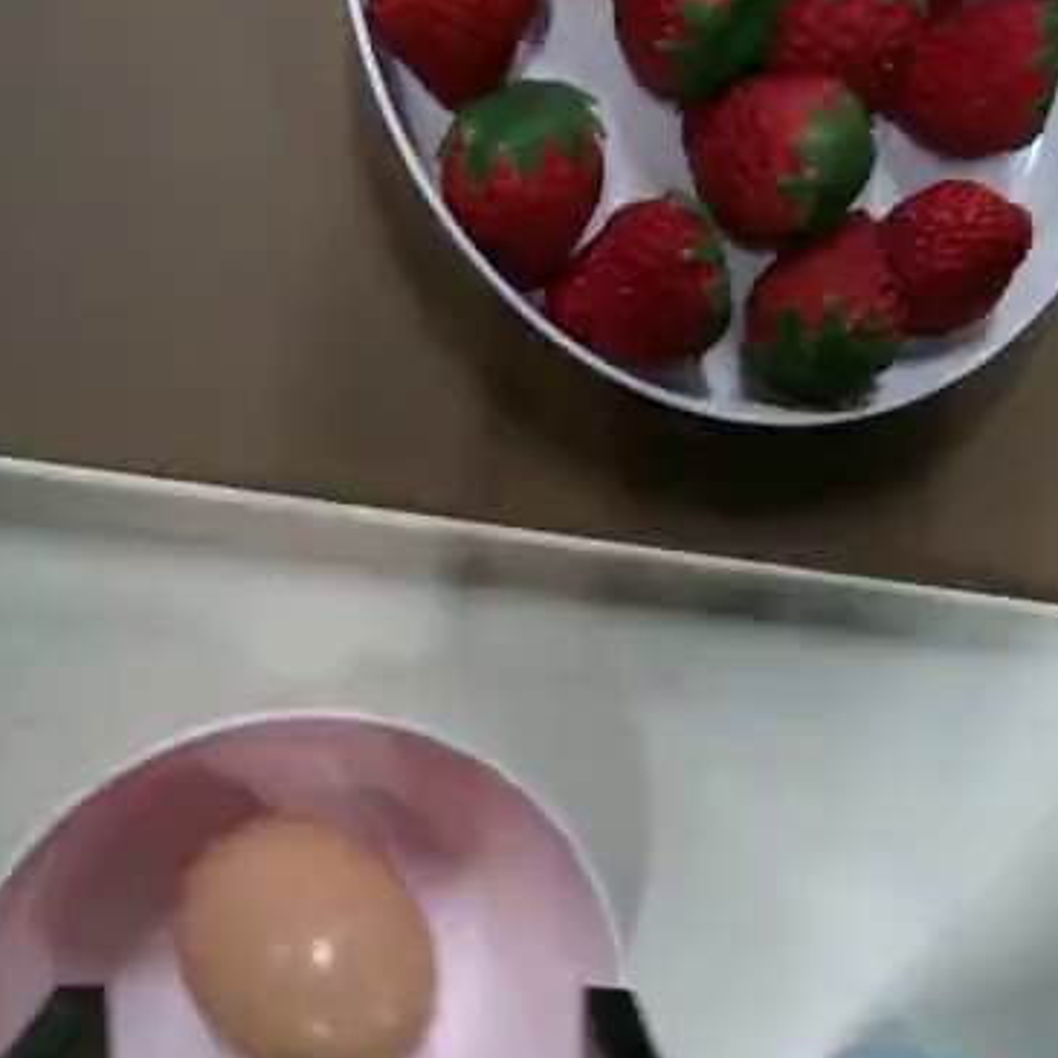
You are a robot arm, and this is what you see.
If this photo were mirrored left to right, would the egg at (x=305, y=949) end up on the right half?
yes
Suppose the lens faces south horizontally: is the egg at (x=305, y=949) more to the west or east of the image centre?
east
